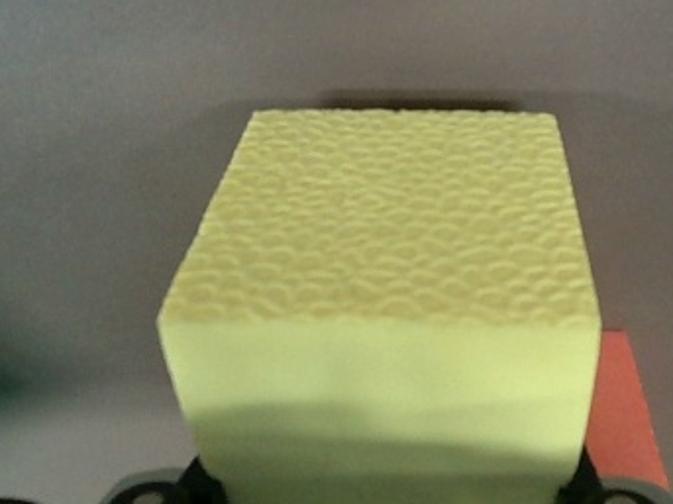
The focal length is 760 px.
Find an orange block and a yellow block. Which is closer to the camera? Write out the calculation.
Orange block: at (622, 444), depth ≈ 16.4 cm
Yellow block: at (377, 326), depth ≈ 10.0 cm
Compare the depths: 10.0 < 16.4
Closer to the camera: yellow block
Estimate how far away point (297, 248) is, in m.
0.112
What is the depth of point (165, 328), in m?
0.101
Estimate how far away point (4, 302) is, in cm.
19.0
